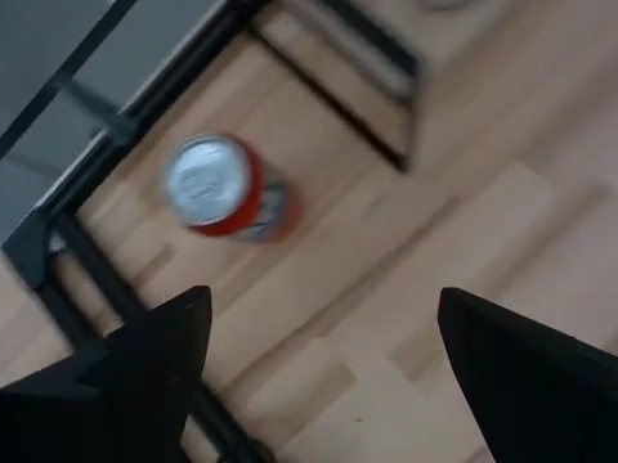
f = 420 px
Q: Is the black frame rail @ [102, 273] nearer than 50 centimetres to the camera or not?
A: Yes.
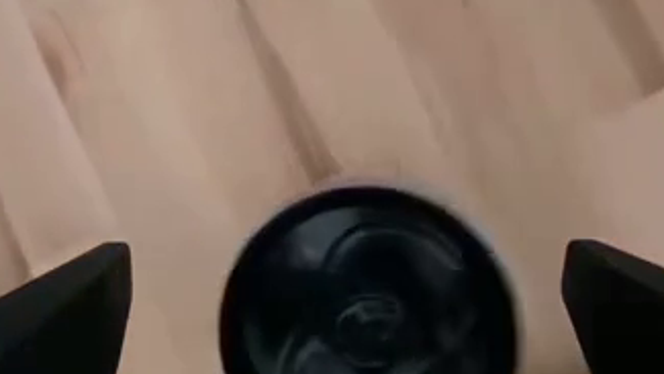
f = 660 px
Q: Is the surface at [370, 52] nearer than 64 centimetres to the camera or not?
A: Yes.
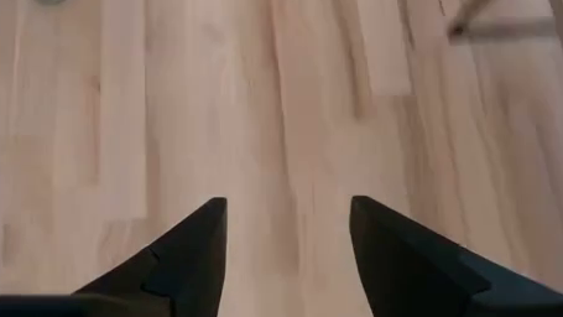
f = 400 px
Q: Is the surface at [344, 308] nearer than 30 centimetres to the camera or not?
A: No.
